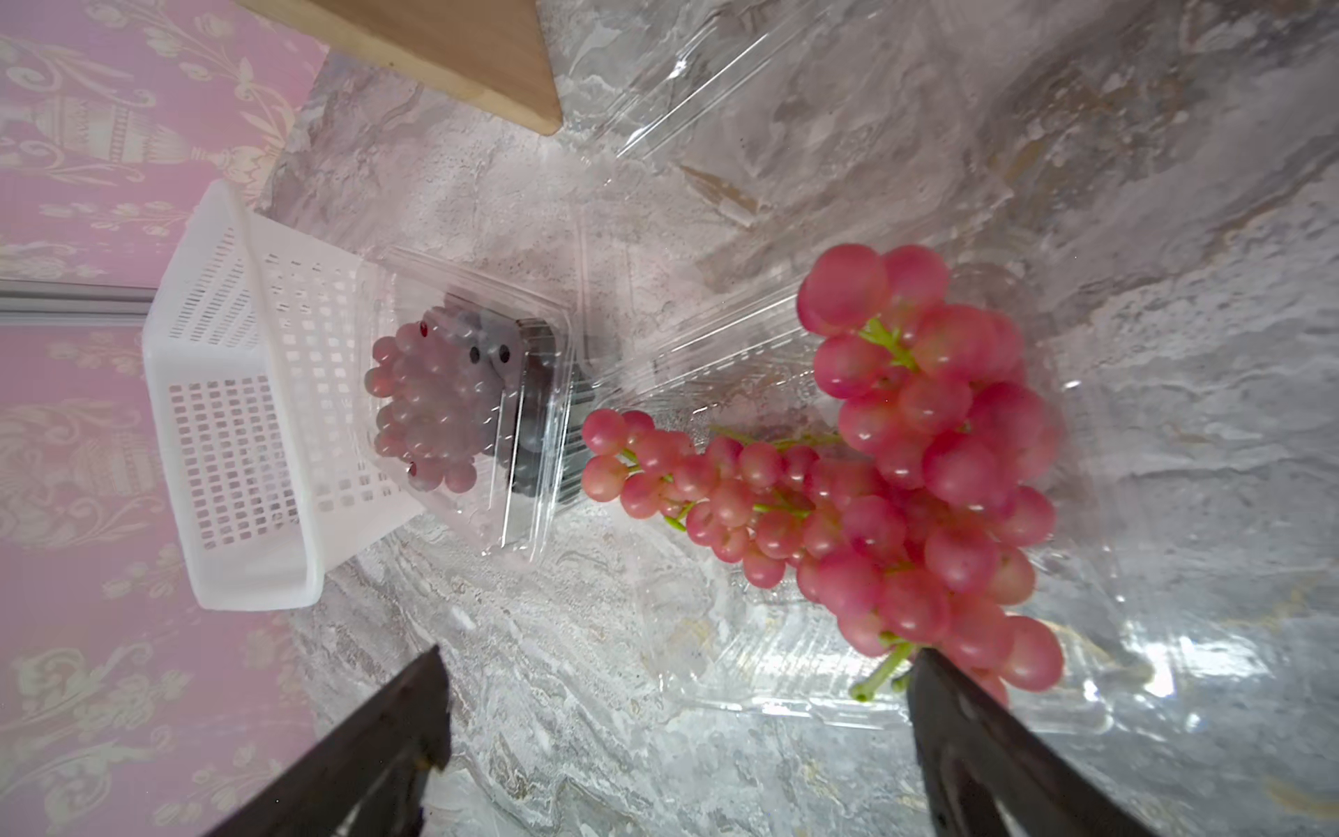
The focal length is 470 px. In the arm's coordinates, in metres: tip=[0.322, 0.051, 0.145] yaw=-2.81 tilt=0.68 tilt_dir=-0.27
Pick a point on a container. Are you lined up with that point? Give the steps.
Container: pixel (481, 402)
Spot straight below the gripper: (805, 545)
Error right in the picture ≈ -0.169 m
Error up in the picture ≈ 0.038 m
Picture right, in the arm's axes = (cos(yaw), sin(yaw)) = (cos(-2.81), sin(-2.81)) = (-0.946, -0.326)
Picture up, in the arm's axes = (-sin(yaw), cos(yaw)) = (0.326, -0.946)
Move = error right × picture right + error up × picture up = -0.169 × (-0.946, -0.326) + 0.038 × (0.326, -0.946) = (0.172, 0.019) m
Goal = tip + move = (0.322, 0.051) + (0.172, 0.019) = (0.494, 0.070) m
Distance to move = √(0.172² + 0.019²) = 0.173 m
Lined up (within 0.02 m)? 0.173 ≥ 0.02, so no
